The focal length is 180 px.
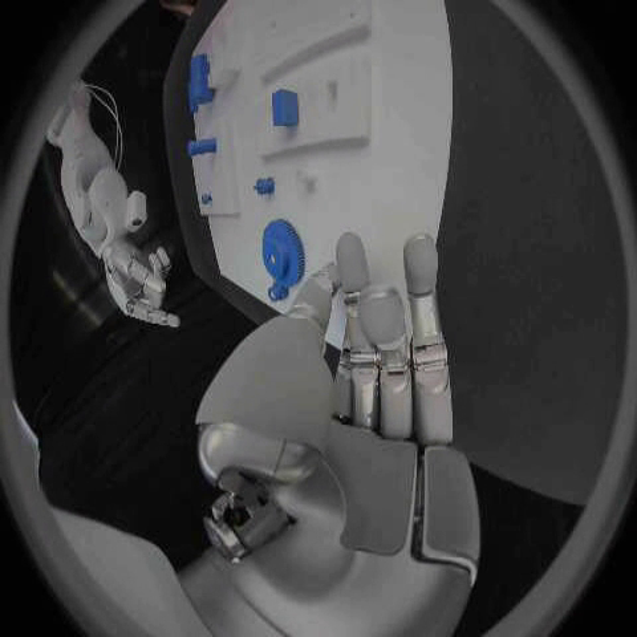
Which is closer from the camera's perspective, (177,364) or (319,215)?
(319,215)

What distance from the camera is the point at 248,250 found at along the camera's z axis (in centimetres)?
21.9

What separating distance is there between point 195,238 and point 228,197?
220 mm

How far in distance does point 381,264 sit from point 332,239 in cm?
4.4

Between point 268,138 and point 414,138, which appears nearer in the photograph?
point 414,138

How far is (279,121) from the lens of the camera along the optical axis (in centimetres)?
9.7

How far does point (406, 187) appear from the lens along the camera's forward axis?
97 mm

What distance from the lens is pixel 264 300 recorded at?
9.46 inches

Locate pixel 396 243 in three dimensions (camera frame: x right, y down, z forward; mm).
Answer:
(52, -42, 116)

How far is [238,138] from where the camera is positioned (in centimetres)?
15.4

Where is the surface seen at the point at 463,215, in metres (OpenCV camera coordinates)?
(0.090, -0.053, 0.087)

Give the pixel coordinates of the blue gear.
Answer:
(280, 247)

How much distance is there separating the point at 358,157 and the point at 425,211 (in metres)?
0.053

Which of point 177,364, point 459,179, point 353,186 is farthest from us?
point 177,364

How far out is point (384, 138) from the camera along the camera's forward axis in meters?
0.090

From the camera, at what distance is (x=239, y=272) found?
0.259 metres

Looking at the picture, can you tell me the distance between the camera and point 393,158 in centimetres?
9.3

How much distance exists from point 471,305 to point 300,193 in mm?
153
